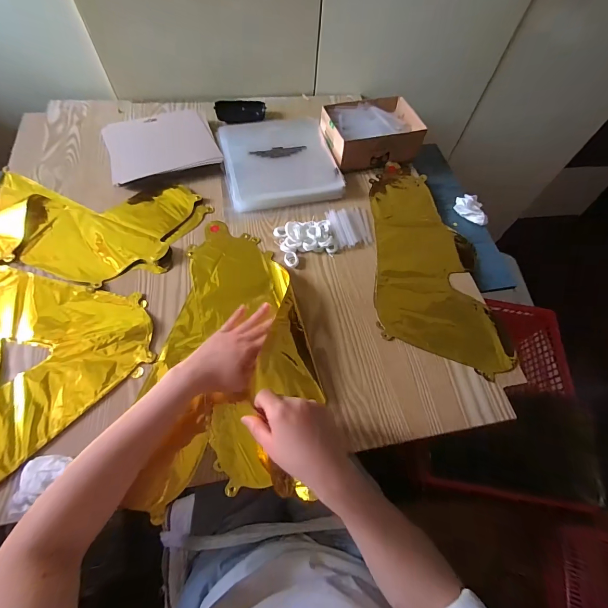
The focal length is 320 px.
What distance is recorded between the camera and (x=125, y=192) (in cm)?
59.9

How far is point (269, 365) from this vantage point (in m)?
0.40

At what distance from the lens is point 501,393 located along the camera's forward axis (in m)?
0.45

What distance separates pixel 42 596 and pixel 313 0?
98.9 cm

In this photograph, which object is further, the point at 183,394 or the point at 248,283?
the point at 248,283

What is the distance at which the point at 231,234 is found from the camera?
0.56 m

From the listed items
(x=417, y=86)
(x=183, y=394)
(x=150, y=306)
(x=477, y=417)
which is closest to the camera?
(x=183, y=394)

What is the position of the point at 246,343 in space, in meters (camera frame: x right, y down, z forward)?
(-0.076, 0.052, 0.419)

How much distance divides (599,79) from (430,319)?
3.880 ft

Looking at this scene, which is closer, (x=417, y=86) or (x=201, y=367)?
(x=201, y=367)

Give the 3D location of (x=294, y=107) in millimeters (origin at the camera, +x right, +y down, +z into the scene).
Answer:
(-24, -492, 792)

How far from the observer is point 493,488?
2.461ft

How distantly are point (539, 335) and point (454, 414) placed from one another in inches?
23.92

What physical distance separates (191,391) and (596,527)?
0.77 meters

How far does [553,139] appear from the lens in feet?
3.84

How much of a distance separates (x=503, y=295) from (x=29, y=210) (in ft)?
4.33

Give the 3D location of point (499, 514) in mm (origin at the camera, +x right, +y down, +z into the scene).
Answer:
(455, 488, 734)

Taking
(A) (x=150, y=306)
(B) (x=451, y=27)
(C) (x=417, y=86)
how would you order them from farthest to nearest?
1. (C) (x=417, y=86)
2. (B) (x=451, y=27)
3. (A) (x=150, y=306)

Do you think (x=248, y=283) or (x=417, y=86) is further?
(x=417, y=86)

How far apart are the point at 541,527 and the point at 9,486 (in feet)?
3.02

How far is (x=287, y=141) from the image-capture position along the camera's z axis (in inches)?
26.17

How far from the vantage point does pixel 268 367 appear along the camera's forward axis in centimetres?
40.1

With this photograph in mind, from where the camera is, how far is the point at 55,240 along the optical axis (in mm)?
536
